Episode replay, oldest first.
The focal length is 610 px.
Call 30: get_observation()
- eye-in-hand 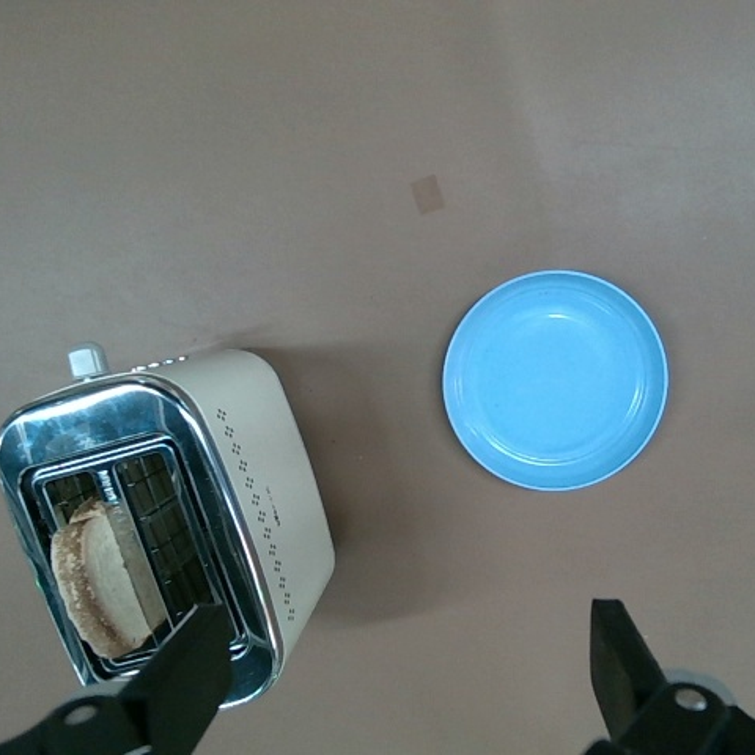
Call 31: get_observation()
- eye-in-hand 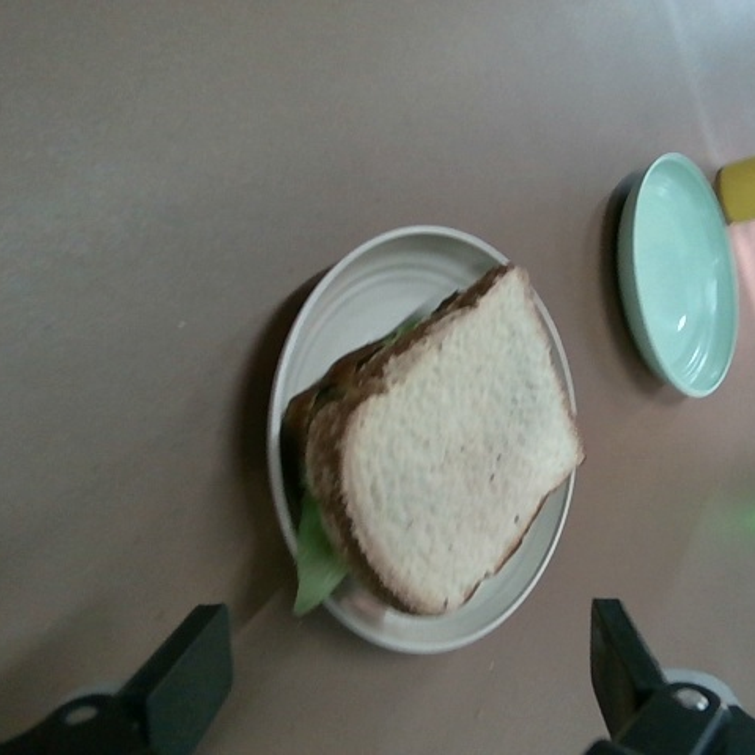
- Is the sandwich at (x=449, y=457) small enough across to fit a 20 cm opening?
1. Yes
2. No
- 1.
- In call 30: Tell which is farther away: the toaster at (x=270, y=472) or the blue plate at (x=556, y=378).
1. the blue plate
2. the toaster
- 1.
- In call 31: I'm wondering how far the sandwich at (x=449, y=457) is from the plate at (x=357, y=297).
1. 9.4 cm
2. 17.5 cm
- 1.
